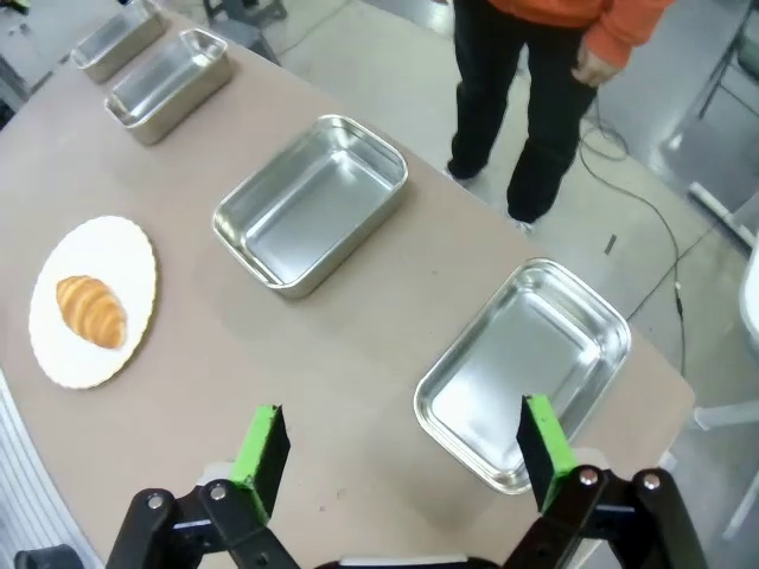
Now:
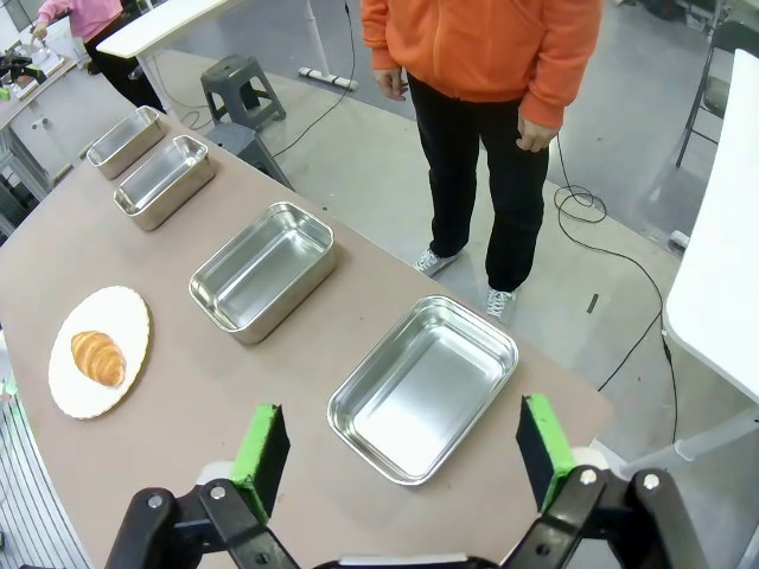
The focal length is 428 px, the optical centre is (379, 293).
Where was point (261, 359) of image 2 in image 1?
[308, 318]
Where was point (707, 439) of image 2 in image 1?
[729, 412]
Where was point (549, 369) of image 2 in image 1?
[642, 350]
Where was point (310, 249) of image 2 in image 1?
[362, 176]
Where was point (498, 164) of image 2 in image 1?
[543, 90]
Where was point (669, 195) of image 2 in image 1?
[690, 144]
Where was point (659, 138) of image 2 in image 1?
[684, 84]
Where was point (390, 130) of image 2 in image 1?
[405, 37]
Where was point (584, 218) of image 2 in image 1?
[605, 154]
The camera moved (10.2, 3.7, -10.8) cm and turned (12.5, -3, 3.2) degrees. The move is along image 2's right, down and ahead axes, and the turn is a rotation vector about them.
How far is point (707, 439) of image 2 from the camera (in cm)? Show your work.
Same point in image 1: (729, 412)
Lens distortion: too large to triangulate
Depth by eye ~ 64.6 cm
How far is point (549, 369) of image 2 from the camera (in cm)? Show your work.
Same point in image 1: (642, 350)
Lens distortion: too large to triangulate
Depth by eye ~ 45.4 cm
